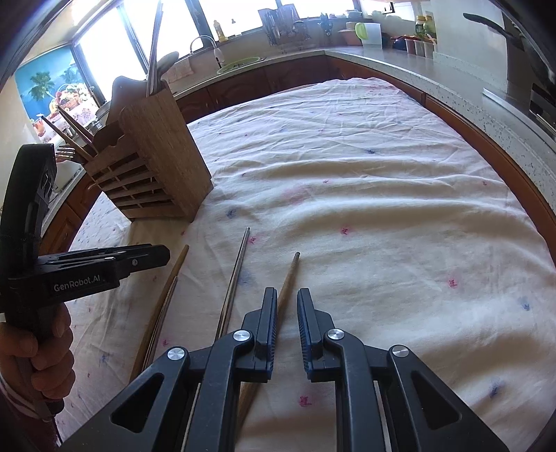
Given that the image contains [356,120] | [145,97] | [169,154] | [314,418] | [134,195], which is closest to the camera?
[314,418]

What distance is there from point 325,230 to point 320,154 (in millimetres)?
109

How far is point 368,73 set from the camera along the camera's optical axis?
0.462 meters

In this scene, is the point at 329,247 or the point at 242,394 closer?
the point at 242,394

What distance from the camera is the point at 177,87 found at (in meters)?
1.315

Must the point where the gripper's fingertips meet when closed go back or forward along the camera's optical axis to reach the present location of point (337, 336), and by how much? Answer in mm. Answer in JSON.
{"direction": "back", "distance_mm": 51}

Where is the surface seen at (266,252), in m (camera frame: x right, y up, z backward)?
(-0.013, -0.011, -0.165)

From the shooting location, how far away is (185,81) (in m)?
1.283

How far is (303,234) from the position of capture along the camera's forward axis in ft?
0.545

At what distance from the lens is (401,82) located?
1.052 ft

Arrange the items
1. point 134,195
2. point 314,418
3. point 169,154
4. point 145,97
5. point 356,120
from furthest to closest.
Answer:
point 356,120 → point 134,195 → point 169,154 → point 145,97 → point 314,418

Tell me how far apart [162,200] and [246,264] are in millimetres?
125

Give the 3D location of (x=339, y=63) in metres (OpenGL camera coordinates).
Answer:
(0.253, 0.780, -0.689)

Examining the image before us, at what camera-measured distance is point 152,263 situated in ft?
0.500

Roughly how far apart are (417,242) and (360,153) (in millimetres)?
124

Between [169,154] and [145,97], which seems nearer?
[145,97]

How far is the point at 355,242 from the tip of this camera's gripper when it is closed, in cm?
6.5

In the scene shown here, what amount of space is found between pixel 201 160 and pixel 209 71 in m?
1.685

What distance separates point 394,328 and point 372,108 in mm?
330

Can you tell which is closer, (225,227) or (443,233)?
(443,233)

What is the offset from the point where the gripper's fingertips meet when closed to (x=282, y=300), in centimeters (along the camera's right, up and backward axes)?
(-0.1, -0.4, -0.8)

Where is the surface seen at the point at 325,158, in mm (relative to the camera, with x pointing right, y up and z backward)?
(47, 89, -220)

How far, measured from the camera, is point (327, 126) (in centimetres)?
26.8

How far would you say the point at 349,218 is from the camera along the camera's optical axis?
163 mm

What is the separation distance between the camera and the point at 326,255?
0.494 ft

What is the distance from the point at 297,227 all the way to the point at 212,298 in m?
0.086

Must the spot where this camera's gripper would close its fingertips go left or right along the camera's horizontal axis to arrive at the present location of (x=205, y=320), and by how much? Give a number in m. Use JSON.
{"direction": "left", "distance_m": 0.057}
